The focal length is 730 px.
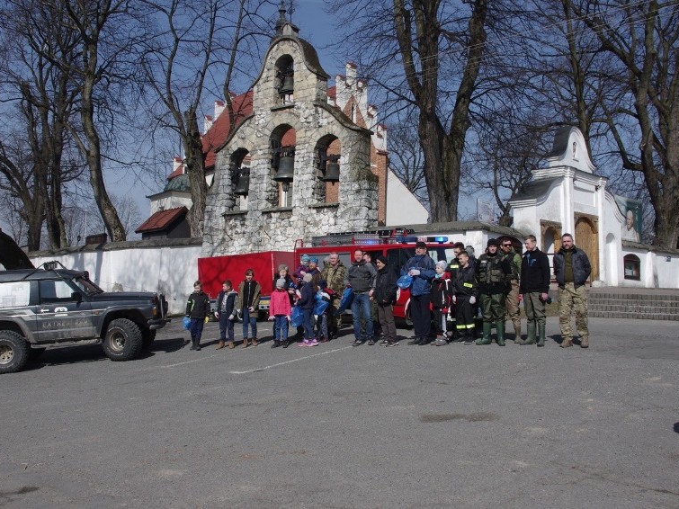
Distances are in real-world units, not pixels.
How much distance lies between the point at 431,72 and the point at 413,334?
10399 millimetres

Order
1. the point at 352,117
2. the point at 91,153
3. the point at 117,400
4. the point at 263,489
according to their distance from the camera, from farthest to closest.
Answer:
the point at 352,117 → the point at 91,153 → the point at 117,400 → the point at 263,489

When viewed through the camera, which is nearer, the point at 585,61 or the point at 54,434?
the point at 54,434

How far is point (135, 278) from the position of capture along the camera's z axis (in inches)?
1023

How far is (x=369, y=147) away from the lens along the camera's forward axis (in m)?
20.9

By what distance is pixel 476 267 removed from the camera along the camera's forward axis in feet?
42.9

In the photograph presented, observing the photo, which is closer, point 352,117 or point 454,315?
point 454,315

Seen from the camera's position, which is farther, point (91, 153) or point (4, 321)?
point (91, 153)

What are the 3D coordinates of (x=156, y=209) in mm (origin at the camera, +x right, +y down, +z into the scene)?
(-15162, -3679, 60250)

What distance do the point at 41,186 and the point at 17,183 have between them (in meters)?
1.80

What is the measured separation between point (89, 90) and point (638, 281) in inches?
870

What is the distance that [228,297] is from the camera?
15.2 meters

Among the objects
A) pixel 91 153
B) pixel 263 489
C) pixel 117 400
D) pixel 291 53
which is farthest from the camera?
pixel 91 153

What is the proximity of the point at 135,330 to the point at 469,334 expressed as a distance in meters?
6.39

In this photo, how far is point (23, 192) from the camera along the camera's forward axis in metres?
33.7

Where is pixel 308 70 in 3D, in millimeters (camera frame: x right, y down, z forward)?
(-939, -5478, 21813)

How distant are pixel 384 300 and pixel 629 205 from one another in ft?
80.2

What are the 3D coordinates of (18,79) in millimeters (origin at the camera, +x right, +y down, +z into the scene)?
(-12971, -7068, 29337)

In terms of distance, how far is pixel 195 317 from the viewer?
50.3 feet

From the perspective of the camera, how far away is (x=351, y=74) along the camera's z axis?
29.2 m

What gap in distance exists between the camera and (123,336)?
46.7ft

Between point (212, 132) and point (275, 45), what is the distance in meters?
34.9

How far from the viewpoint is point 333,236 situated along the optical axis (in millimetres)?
18751
